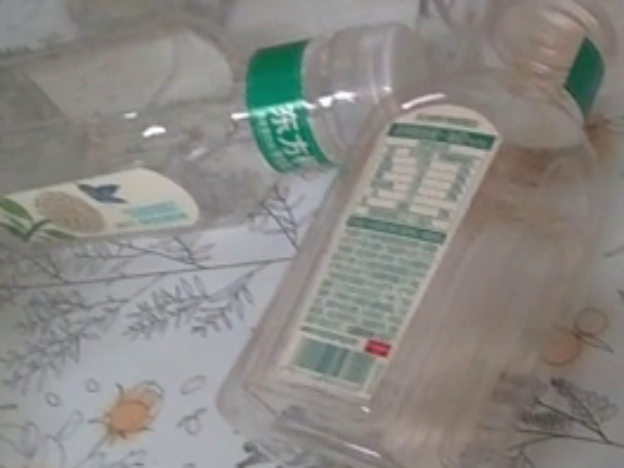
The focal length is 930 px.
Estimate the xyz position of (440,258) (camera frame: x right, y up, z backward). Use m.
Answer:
(0.029, -0.006, -0.204)

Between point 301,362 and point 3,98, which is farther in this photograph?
point 3,98

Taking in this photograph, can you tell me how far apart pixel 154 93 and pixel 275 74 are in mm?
39

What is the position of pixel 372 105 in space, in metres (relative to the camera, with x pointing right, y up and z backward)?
(0.018, 0.037, -0.268)

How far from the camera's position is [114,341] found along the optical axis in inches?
12.45

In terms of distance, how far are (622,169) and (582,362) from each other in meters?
0.063

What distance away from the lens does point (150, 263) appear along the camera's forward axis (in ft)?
1.079

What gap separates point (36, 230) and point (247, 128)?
0.091 m

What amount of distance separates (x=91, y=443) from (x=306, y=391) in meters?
0.122

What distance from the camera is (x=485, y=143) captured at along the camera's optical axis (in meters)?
0.216

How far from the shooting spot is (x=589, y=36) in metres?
0.247

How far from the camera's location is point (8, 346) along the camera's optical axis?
13.29 inches

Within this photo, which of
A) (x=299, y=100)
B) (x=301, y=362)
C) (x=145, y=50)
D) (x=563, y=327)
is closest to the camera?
(x=301, y=362)

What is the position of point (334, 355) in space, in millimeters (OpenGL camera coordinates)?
(5, -27, -203)

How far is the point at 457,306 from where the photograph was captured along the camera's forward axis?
0.201 m

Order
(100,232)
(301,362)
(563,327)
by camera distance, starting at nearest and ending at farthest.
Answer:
1. (301,362)
2. (563,327)
3. (100,232)

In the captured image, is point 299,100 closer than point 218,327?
Yes

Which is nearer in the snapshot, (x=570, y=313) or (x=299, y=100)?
(x=570, y=313)

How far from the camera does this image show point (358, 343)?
7.92 inches

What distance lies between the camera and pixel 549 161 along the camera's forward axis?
0.218 metres

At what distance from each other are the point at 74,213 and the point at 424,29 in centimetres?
12.8

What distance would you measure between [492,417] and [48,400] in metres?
0.167

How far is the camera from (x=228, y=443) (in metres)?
0.273
